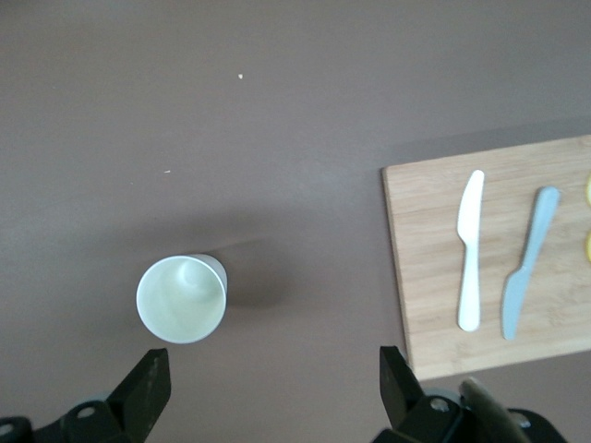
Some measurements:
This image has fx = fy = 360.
1. how far to the cup from the fingertips
24.6 cm.
